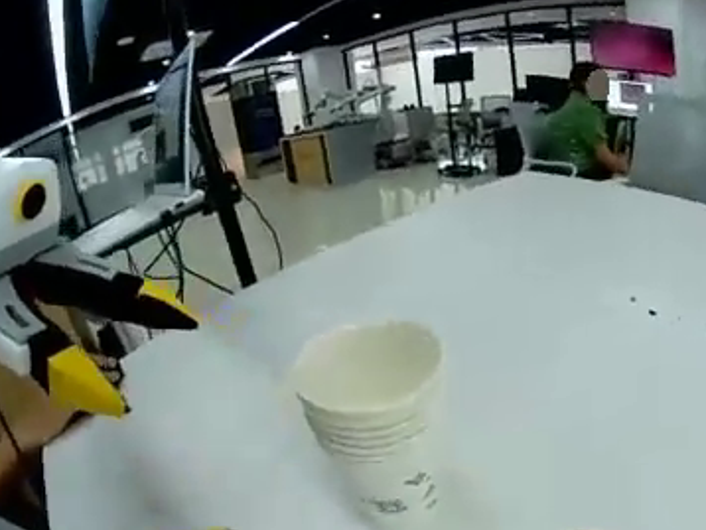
<question>Need the farther of the spot at pixel <375, 95> and the spot at pixel <608, 40> from the camera.
[a] the spot at pixel <608, 40>
[b] the spot at pixel <375, 95></question>
<answer>b</answer>
<question>Could you check which is nearer to the camera, the spot at pixel <537, 8> or the spot at pixel <125, 160>?
[a] the spot at pixel <537, 8>
[b] the spot at pixel <125, 160></question>
<answer>a</answer>
<question>Which is closest to the camera between the spot at pixel <634, 330> and the spot at pixel <292, 241>?
[a] the spot at pixel <292, 241>
[b] the spot at pixel <634, 330></question>
<answer>b</answer>
<question>How far off is the spot at pixel <344, 136> from whoever took this picture?
[a] 15.11m
[b] 4.73m
[c] 8.45m
[d] 27.03m</question>
<answer>b</answer>
<question>Based on this photo, what's the distance between the spot at pixel <125, 160> and the spot at pixel <344, 136>?
[a] 3.37m
[b] 1.67m</question>
<answer>a</answer>
